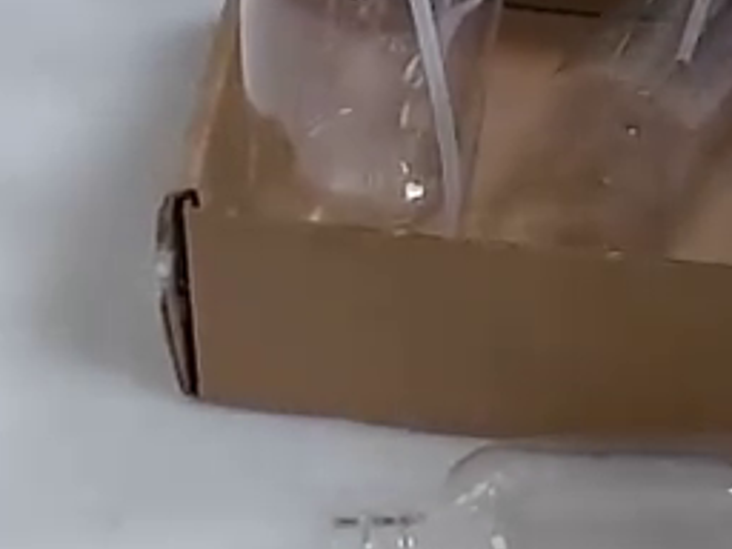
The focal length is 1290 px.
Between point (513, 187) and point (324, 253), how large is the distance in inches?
3.82

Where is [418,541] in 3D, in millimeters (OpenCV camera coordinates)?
(9, 46, 220)

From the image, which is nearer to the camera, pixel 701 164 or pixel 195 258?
pixel 195 258

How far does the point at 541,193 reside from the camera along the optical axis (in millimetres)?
292

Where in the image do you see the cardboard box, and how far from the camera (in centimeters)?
(593, 338), 21.9 centimeters

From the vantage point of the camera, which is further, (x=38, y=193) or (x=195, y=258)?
(x=38, y=193)

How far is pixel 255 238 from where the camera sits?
20.4cm

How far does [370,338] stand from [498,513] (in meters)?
0.04

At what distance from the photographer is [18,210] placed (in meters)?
0.28

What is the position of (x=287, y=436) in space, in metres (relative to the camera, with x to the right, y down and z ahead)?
(-0.014, 0.030, 0.236)

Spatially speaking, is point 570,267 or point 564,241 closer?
point 570,267

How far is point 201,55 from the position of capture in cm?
32.4

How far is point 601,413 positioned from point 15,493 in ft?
0.35

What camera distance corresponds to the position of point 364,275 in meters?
0.21

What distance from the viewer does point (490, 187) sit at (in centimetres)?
29.2

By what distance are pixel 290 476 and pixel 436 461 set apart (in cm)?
2.7

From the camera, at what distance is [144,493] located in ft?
0.74

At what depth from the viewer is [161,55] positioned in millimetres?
323
